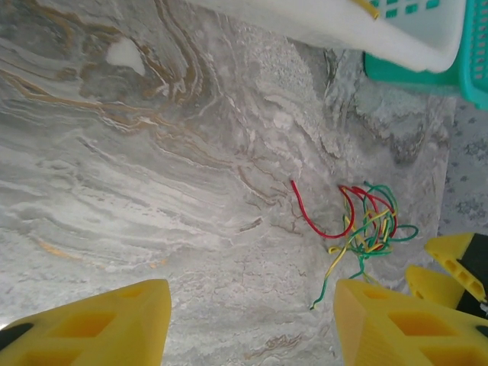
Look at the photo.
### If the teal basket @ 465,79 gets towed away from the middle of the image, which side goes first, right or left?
right

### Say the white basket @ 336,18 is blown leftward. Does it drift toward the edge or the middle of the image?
the middle

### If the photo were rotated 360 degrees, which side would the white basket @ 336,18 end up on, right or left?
right

